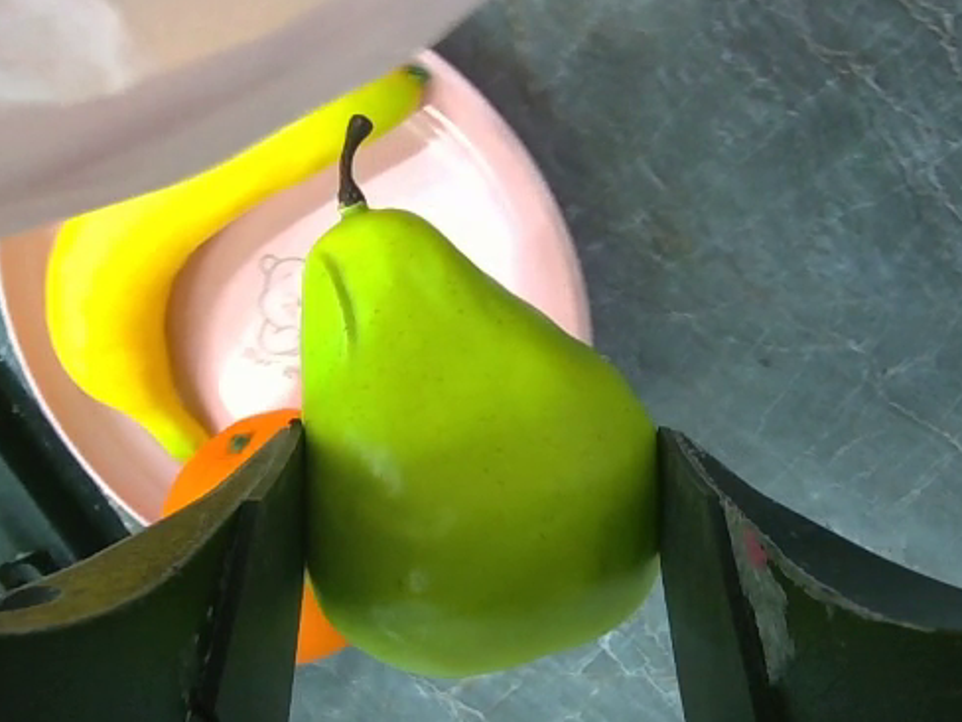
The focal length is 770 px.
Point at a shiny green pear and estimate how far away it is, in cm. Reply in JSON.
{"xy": [483, 519], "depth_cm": 12.3}
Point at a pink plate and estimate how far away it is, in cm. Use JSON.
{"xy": [456, 168], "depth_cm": 22.1}
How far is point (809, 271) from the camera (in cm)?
21.3
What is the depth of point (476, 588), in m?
0.122
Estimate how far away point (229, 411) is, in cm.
27.0
